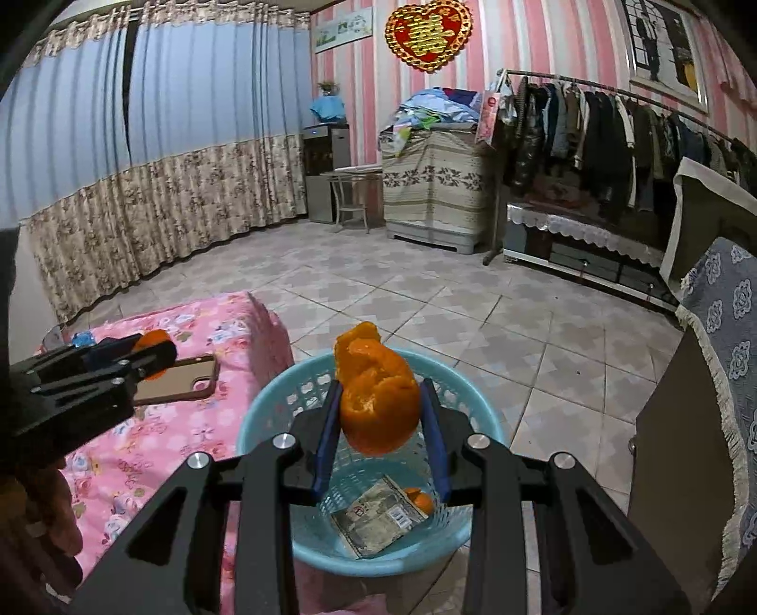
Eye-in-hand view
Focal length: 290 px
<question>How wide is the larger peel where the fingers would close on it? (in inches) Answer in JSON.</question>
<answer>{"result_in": 1.1}</answer>
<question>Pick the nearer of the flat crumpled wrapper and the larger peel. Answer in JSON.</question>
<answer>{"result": "larger peel"}</answer>
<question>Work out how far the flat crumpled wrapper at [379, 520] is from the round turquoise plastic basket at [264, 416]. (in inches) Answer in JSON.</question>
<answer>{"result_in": 9.3}</answer>
